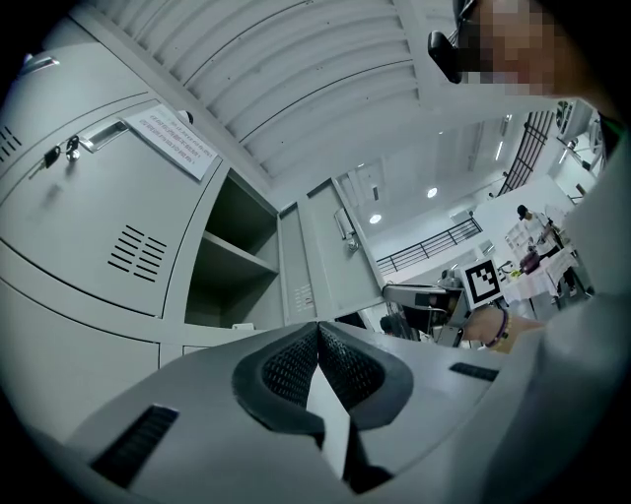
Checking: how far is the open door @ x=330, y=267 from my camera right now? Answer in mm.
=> 374 mm
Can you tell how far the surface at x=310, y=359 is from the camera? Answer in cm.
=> 8.8 cm
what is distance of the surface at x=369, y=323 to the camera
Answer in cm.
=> 199.9 cm
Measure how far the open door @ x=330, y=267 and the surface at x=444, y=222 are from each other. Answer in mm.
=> 7528 mm
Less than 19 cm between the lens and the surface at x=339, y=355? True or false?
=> true
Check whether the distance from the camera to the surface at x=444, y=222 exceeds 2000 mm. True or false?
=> true
